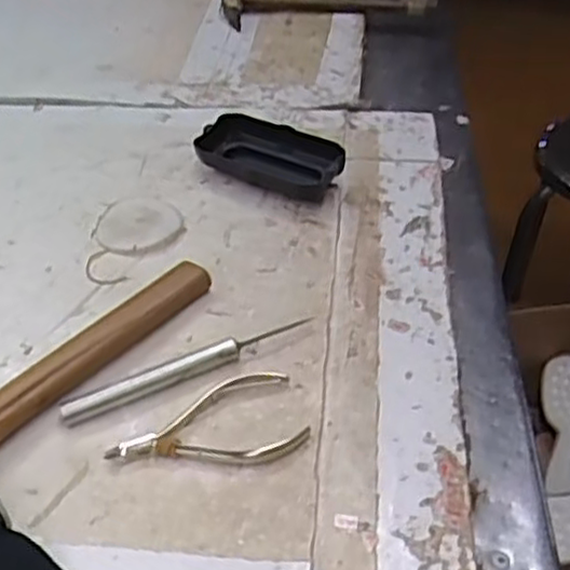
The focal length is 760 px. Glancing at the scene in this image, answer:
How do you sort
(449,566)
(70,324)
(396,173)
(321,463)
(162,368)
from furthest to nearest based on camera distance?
1. (396,173)
2. (70,324)
3. (162,368)
4. (321,463)
5. (449,566)

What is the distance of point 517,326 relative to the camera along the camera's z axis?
41.27 inches

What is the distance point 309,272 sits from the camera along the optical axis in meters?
0.490

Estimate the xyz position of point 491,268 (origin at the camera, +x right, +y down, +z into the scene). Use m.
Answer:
(0.140, -0.011, 0.512)

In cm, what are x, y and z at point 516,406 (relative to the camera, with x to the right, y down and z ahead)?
(13.1, 6.8, 42.7)

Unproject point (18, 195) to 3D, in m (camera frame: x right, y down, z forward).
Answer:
(-0.198, -0.066, 0.564)

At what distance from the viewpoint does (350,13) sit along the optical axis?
78.4 cm

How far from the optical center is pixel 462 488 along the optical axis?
0.372 meters

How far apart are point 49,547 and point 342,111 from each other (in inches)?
16.54

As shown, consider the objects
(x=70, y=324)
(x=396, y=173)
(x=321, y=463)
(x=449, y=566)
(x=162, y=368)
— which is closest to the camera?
(x=449, y=566)

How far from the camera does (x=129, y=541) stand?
356 millimetres

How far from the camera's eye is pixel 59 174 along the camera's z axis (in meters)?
0.585

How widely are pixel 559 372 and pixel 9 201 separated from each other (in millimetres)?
805

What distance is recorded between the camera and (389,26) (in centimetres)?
81.0

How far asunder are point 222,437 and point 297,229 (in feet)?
0.586

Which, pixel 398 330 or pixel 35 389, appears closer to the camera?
pixel 35 389

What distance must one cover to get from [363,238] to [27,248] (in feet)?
0.749

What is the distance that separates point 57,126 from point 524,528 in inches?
18.95

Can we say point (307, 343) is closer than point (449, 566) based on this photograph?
No

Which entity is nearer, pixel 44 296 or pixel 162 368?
pixel 162 368

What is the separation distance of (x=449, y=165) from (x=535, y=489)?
301 mm

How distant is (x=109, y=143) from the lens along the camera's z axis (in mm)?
620

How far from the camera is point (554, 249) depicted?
170.1 centimetres
